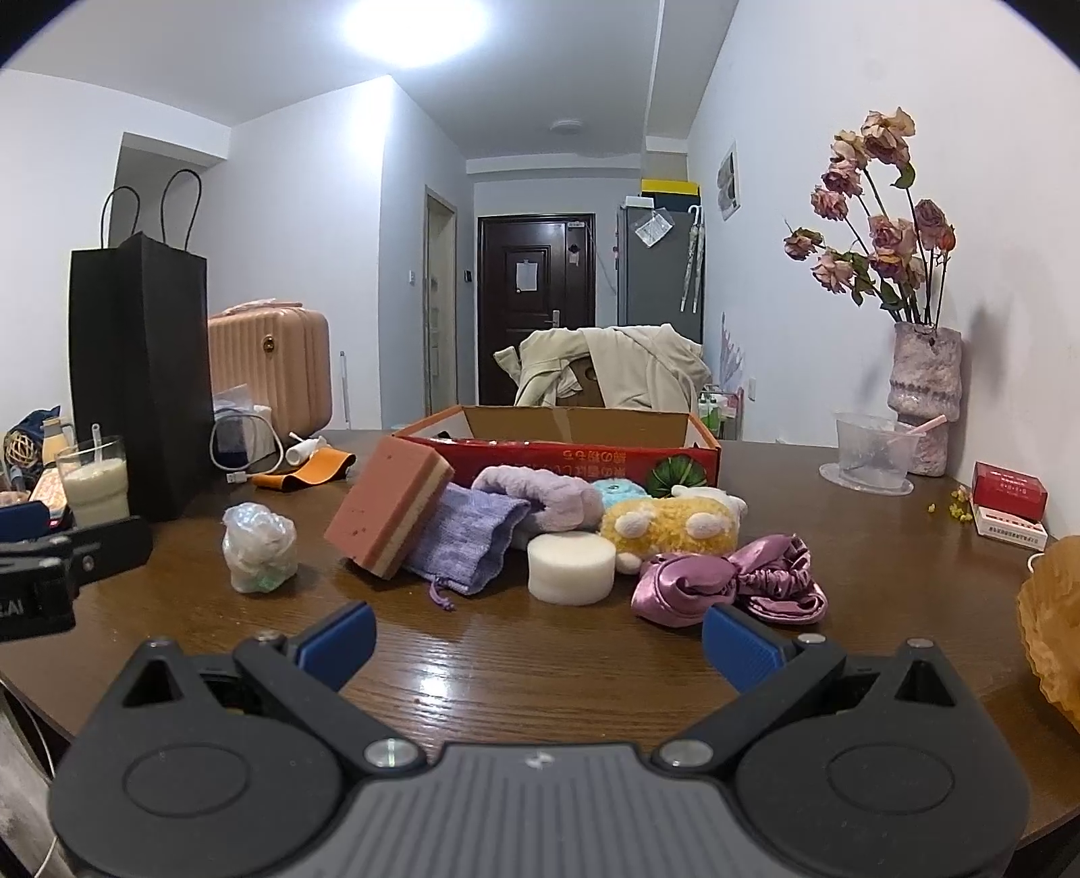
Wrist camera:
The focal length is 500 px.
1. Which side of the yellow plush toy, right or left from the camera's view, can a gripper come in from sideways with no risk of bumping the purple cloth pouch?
right
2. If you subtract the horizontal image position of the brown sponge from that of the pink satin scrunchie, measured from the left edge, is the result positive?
yes
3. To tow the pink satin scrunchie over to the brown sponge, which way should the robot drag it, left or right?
left
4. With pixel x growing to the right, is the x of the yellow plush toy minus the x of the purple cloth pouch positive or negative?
positive
